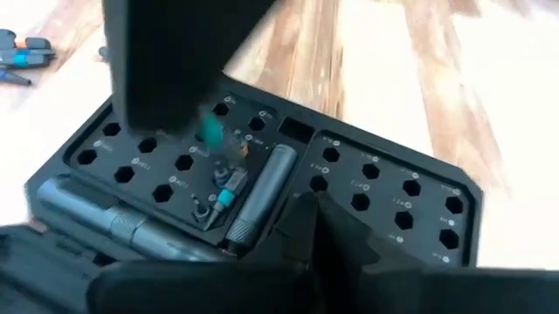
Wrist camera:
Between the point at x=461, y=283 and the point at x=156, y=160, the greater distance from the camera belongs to the point at x=156, y=160.
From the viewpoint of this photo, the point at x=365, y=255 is 0.06 metres away.
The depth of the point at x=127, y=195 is 0.13 metres.
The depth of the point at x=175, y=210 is 0.13 metres.
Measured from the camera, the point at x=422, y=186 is 0.14 metres away.
